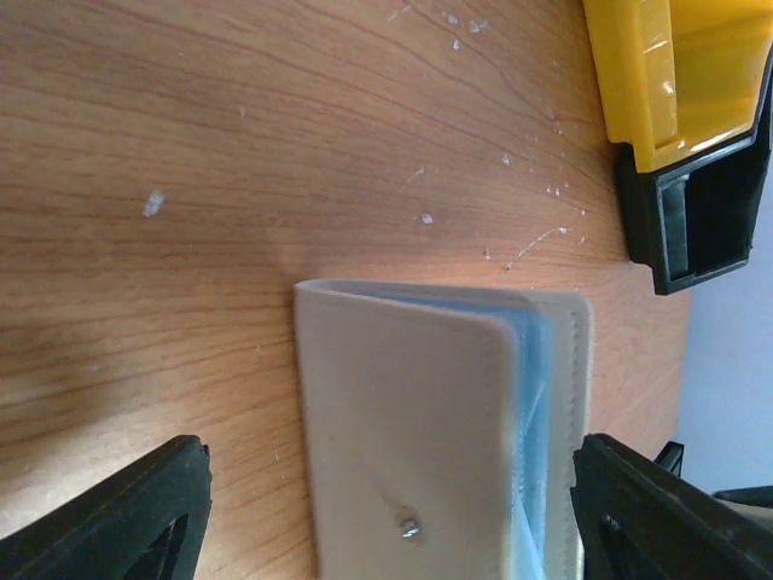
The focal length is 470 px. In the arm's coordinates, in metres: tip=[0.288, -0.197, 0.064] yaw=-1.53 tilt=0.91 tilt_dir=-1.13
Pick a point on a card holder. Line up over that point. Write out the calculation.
Card holder: at (447, 392)
Going straight down, the gripper lands at: (241, 403)
Error right in the picture ≈ 0.013 m
Error up in the picture ≈ 0.013 m
Picture right, in the arm's axes = (cos(yaw), sin(yaw)) = (cos(-1.53), sin(-1.53)) = (0.041, -0.999)
Picture up, in the arm's axes = (-sin(yaw), cos(yaw)) = (0.999, 0.041)
Move = error right × picture right + error up × picture up = 0.013 × (0.041, -0.999) + 0.013 × (0.999, 0.041) = (0.014, -0.012) m
Goal = tip + move = (0.288, -0.197) + (0.014, -0.012) = (0.302, -0.209) m
Distance to move = √(0.014² + (-0.012)²) = 0.018 m
Already lined up (within 0.02 m)? 0.018 < 0.02, so yes
